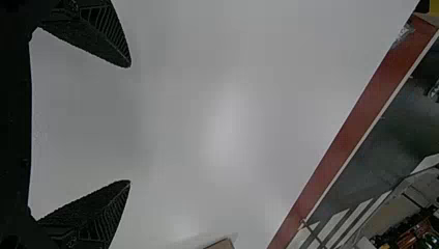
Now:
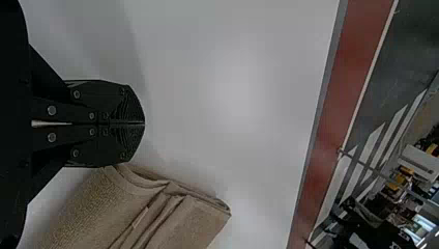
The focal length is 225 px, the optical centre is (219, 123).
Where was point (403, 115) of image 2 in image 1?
[366, 207]
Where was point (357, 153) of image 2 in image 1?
[317, 229]
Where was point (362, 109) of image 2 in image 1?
[333, 189]
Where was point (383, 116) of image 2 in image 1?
[349, 203]
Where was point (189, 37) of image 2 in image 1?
[252, 124]
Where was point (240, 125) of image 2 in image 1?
[252, 183]
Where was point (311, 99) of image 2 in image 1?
[304, 178]
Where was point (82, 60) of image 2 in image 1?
[194, 123]
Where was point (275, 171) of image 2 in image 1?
[258, 225]
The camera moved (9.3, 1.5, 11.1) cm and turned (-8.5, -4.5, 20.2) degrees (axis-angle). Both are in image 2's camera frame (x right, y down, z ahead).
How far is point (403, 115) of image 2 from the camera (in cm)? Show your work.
Same point in image 1: (366, 207)
Lens distortion: small
Corrected for the turn = (366, 207) rotated by (8.5, 4.5, -20.2) degrees = (403, 115)
Parallax in x = 403 - 403 = 0 px, too small to triangulate
Depth ≈ 472.3 cm
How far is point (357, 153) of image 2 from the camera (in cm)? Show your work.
Same point in image 1: (317, 229)
Lens distortion: small
Corrected for the turn = (317, 229) rotated by (8.5, 4.5, -20.2) degrees = (359, 153)
Parallax in x = 359 - 357 = 2 px, too small to triangulate
Depth ≈ 397.4 cm
